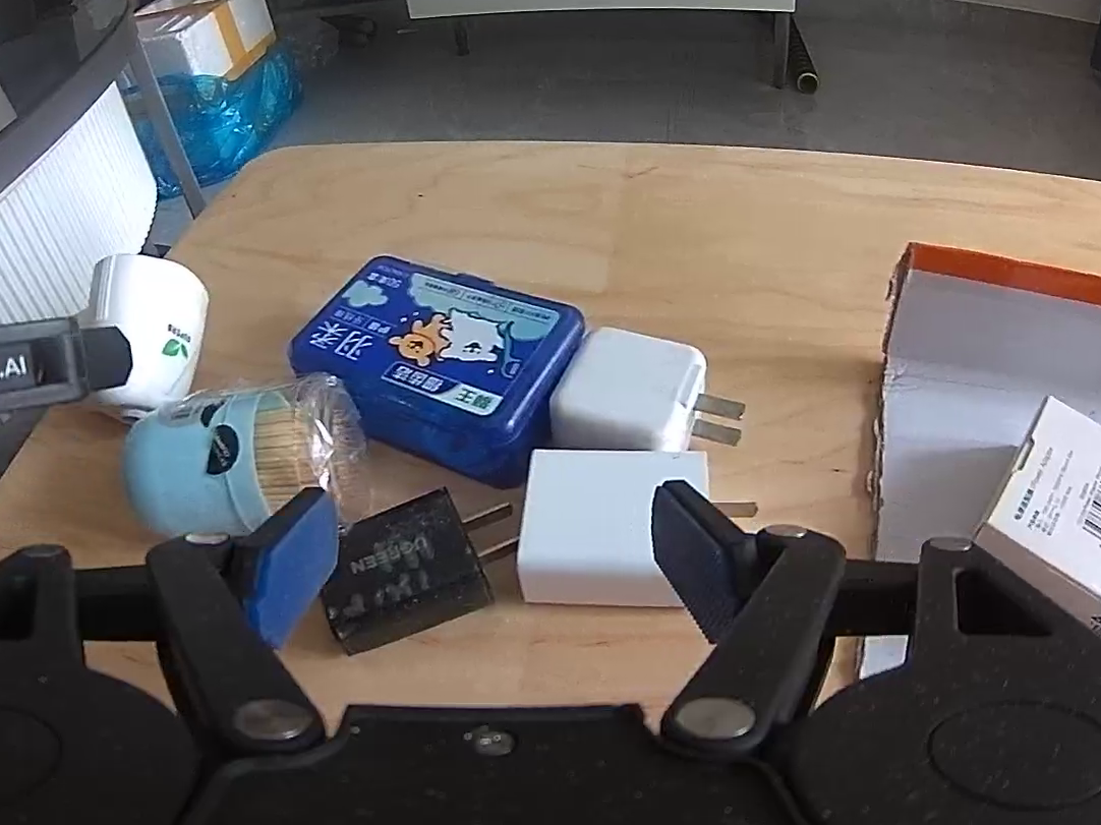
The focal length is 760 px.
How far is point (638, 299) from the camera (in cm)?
27.9
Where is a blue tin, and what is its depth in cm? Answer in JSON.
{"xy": [439, 368], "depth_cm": 22.5}
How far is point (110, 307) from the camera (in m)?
0.241
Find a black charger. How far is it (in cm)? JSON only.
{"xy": [403, 567], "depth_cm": 18.8}
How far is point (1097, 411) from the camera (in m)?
0.195
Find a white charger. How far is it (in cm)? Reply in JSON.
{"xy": [606, 526], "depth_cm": 18.4}
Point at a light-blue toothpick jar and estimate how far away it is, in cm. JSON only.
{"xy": [240, 455], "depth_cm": 19.5}
